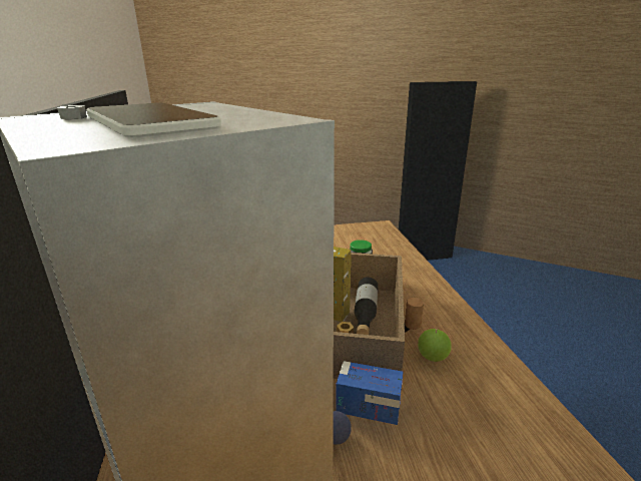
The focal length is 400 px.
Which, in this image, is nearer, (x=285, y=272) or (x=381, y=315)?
(x=285, y=272)

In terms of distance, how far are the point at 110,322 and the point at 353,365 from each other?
62.6 centimetres

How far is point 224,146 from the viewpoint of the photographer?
285mm

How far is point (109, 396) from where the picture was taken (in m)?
0.290

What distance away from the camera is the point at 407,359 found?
95.4 centimetres

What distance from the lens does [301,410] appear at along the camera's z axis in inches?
17.35

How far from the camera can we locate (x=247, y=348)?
36.0 centimetres

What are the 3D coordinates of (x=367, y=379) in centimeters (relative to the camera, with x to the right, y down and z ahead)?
(9.2, 27.4, 79.0)

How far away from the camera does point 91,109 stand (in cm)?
36.4

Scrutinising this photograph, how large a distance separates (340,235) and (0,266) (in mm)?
1154

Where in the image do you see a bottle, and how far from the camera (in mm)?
(366, 304), 1060 mm

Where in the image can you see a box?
[369, 392]

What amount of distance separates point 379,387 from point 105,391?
0.579 meters

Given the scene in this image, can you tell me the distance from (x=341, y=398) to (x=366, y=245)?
1.791 ft

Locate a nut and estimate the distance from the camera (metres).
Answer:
[72,112], 0.364 metres

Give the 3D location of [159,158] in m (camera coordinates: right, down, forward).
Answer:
(-0.104, -0.053, 0.259)

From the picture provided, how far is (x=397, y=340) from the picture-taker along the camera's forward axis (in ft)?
2.729

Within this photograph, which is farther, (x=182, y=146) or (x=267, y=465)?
(x=267, y=465)

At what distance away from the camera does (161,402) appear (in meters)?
0.320

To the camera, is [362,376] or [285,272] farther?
[362,376]

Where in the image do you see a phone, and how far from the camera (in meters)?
[152, 119], 0.298 meters
